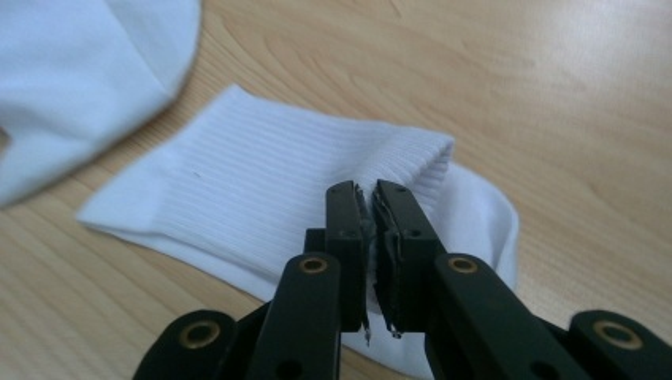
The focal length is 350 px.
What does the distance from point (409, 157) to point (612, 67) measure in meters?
0.13

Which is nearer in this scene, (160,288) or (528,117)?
(160,288)

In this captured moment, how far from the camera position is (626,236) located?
136 mm

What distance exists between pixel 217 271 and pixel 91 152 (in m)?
0.09

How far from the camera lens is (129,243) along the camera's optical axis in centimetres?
14.3

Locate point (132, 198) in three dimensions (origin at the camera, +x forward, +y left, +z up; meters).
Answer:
(0.129, 0.076, -0.003)

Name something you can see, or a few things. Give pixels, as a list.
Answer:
- folded cuff fabric (368, 208)

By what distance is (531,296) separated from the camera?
0.419 ft

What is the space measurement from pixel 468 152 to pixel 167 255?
135 millimetres

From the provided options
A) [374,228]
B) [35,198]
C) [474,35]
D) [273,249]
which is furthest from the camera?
[474,35]

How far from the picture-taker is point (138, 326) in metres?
0.13

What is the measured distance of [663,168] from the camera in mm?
147

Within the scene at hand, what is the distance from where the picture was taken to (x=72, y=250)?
14.3cm

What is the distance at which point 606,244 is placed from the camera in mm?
135

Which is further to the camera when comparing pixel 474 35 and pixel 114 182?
pixel 474 35

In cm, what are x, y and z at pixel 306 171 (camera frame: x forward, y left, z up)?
(13.1, 1.1, 0.7)

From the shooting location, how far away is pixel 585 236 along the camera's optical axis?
136 mm

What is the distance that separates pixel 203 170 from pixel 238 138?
20 millimetres
